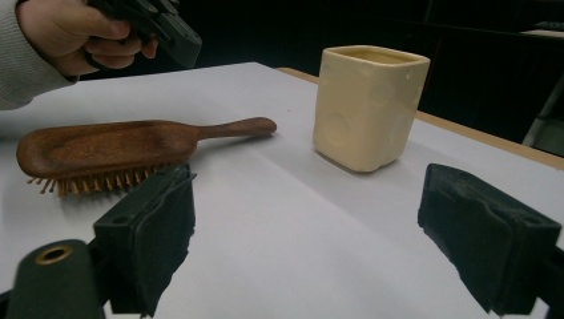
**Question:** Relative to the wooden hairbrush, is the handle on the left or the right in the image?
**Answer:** Right

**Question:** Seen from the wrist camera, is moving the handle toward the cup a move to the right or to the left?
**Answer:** Right

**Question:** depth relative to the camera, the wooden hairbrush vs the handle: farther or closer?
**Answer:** Closer

